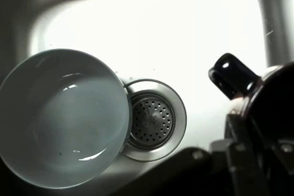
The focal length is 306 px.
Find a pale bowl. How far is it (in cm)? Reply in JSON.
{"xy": [61, 122], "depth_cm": 45.3}
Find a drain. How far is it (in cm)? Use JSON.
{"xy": [151, 120], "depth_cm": 44.5}
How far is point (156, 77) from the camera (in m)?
0.45
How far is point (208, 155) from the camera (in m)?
0.12
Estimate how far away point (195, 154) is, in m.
0.12
